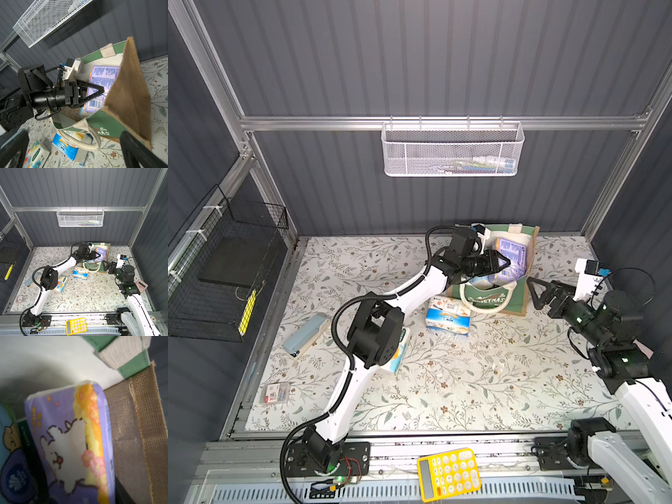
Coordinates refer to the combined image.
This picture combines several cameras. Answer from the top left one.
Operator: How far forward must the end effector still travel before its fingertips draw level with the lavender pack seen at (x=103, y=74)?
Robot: 18.6 centimetres.
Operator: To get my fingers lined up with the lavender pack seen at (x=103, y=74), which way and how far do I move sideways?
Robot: 7.8 centimetres right.
